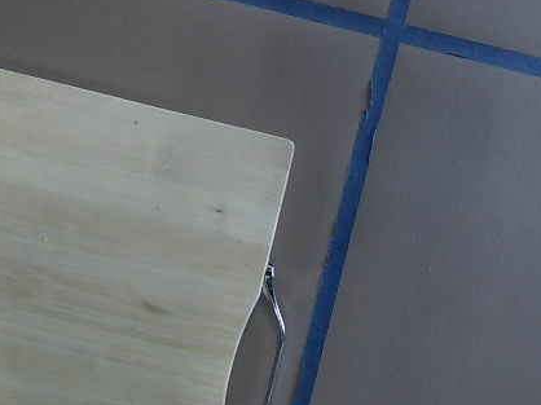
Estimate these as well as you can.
Operator: How far off is the metal handle located at (x=275, y=365) from whoever took this picture? Tell me briefly.
Robot: The metal handle located at (x=275, y=365) sits about 31.8 cm away.
Operator: Estimate how far from the lens point (x=418, y=338) is. Tell me briefly.
Robot: It's 32.0 cm away.
Operator: Range to point (x=17, y=93)? Tell me briefly.
Robot: The depth is 30.6 cm.
Operator: i need the depth for point (x=520, y=369)
Tell me briefly.
Robot: Roughly 32.2 cm from the viewpoint.
Operator: Give the depth of point (x=423, y=384) relative to the camera. Tell me briefly.
Robot: 32.1 cm, roughly.
Operator: Point (x=31, y=152) is less than 20 cm from camera, true?
Robot: No.
Operator: What distance is point (x=162, y=384) from the camera at? Tell me briefly.
Robot: I'd estimate 30.6 cm.
